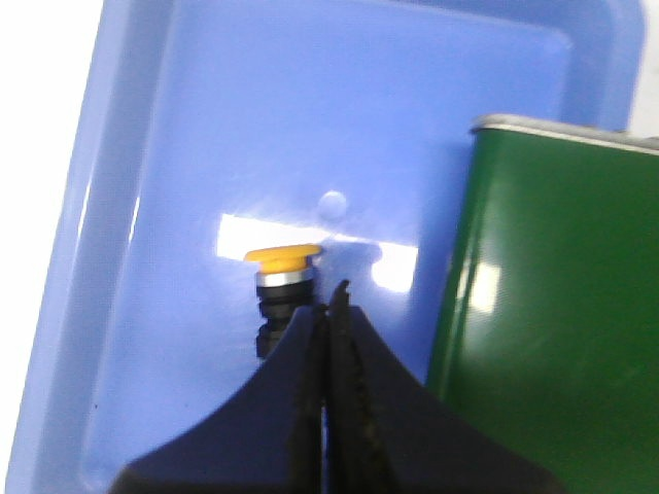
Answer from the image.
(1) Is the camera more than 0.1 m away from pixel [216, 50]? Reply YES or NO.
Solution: YES.
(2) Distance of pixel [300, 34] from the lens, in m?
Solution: 0.277
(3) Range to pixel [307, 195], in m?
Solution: 0.274
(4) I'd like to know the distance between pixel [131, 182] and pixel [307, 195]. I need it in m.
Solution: 0.095
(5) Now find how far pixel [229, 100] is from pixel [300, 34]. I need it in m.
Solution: 0.053
